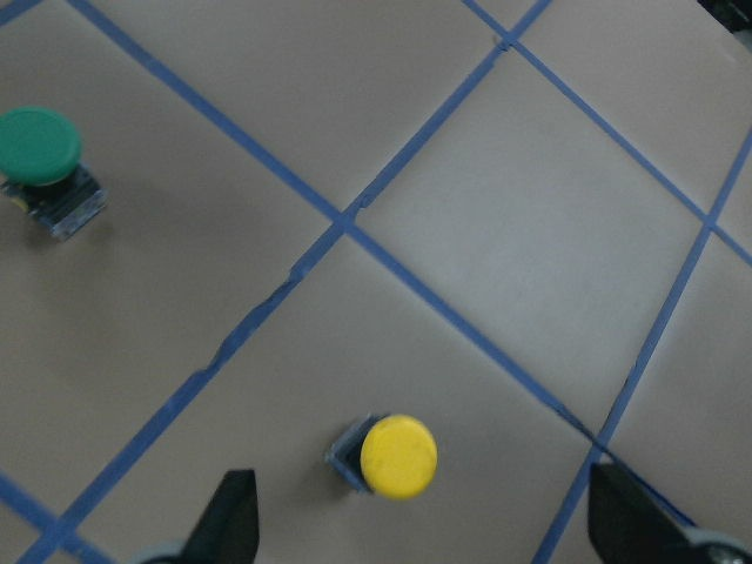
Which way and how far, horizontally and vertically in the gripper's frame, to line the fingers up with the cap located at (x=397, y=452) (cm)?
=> Move 0.3 cm left and 3.5 cm down.
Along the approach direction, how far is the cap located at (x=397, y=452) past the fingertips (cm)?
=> Around 10.2 cm to go.
